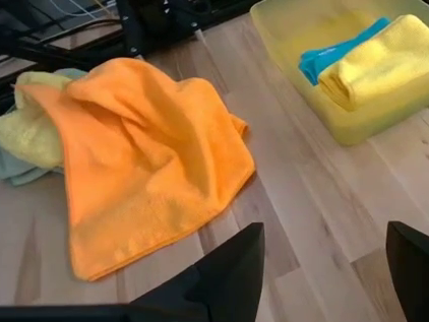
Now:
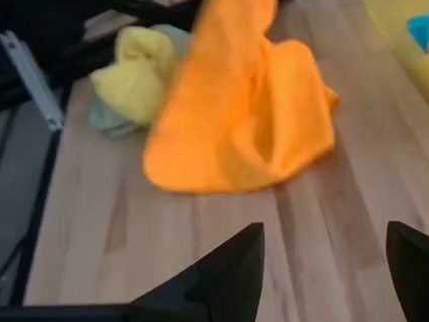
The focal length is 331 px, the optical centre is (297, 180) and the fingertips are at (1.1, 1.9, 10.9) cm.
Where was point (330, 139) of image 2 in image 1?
[252, 164]
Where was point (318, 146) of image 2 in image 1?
[244, 172]
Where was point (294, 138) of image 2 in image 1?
[219, 169]
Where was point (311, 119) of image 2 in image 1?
[230, 149]
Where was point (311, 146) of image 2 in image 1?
[238, 173]
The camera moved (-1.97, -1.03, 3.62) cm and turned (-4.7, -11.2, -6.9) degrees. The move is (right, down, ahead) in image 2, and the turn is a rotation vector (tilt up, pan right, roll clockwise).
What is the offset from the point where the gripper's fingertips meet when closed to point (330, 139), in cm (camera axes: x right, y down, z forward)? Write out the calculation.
Match in image 1: (252, 164)
Lens distortion: small
Corrected for the turn = (252, 164) rotated by (4.7, 11.2, 6.9) degrees = (321, 135)
Parallax in x = 321 - 330 = -9 px, too small to triangulate
Estimated depth ≈ 35.5 cm
Right of the camera = (x - centre x) * depth / focal length = (330 - 297) * 35.5 / 331 = 3.5 cm
Down from the camera = (y - centre y) * depth / focal length = (139 - 180) * 35.5 / 331 = -4.4 cm
From the fingertips = (right, down, depth) - fingertips = (3.5, -4.4, 35.5) - (1.1, 1.9, 10.9) = (2.4, -6.3, 24.6) cm
Is that point where the fingertips would close? no
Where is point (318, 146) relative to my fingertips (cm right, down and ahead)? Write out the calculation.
Match in image 1: (244, 172)
Lens distortion: small
Corrected for the turn = (244, 172) rotated by (4.7, 11.2, 6.9) degrees = (312, 143)
Parallax in x = 312 - 318 = -6 px, too small to triangulate
Estimated depth ≈ 35.5 cm
Right of the camera = (x - centre x) * depth / focal length = (318 - 297) * 35.5 / 331 = 2.3 cm
Down from the camera = (y - centre y) * depth / focal length = (146 - 180) * 35.5 / 331 = -3.6 cm
From the fingertips = (right, down, depth) - fingertips = (2.3, -3.6, 35.5) - (1.1, 1.9, 10.9) = (1.2, -5.5, 24.6) cm
Is that point where the fingertips would close? no
